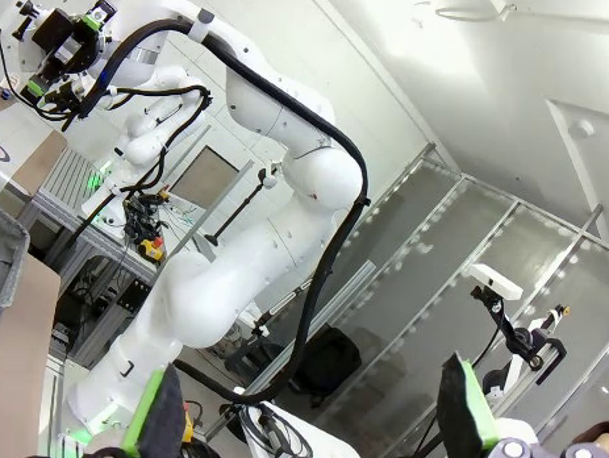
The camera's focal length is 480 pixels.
[INFO] the surface at (316, 74) z-depth: 3.60 metres
[INFO] lens-to-surface at (584, 8) distance: 1.61 metres
[INFO] depth at the surface at (422, 316): 3.28 metres
[INFO] the surface at (376, 45) depth value: 3.60 metres
